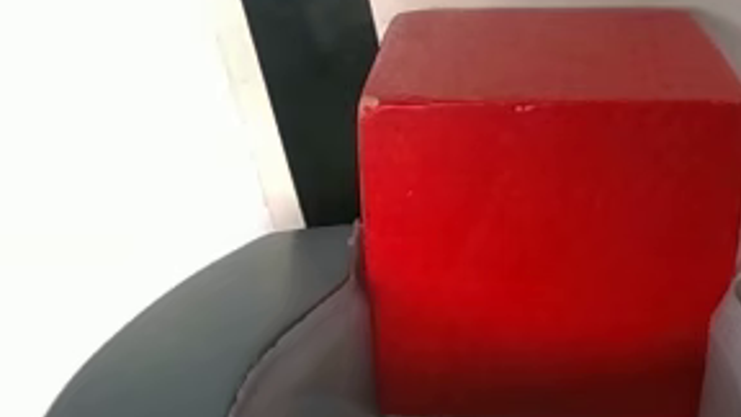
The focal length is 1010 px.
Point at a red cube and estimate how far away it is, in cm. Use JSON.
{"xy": [549, 153], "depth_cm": 10.2}
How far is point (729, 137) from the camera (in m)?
0.099
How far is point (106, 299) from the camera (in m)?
0.174
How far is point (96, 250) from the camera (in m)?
0.169
